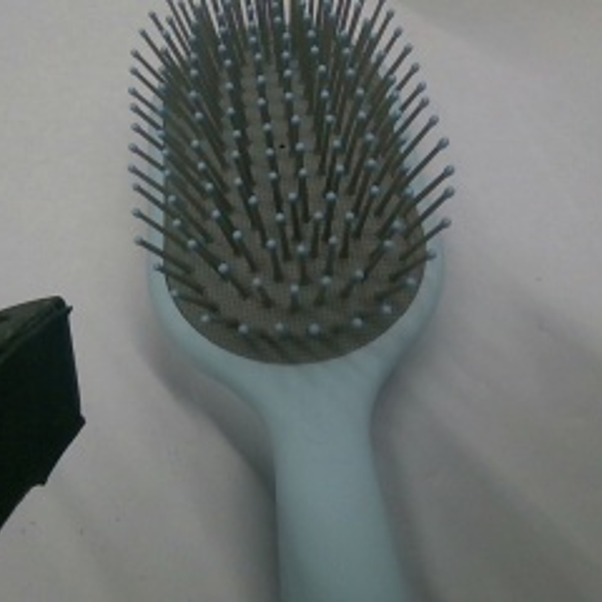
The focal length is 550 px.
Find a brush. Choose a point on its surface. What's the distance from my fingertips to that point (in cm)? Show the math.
Where the fingertips would meet: pixel (340, 332), depth ≈ 11.2 cm
Brush: pixel (292, 189), depth ≈ 12.3 cm
Forward = object depth - fingertip depth = 12.3 - 11.2 = 1.1 cm
Right of the fingertips ≈ -1.0 cm
Down from the fingertips ≈ -3.2 cm
Straight-line distance = sqrt(forward^2 + right^2 + down^2) = sqrt(1.1^2 + (-1.0)^2 + (-3.2)^2) = 3.5 cm
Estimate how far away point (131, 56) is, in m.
0.19
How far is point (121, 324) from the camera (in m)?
0.14
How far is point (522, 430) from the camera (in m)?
0.13
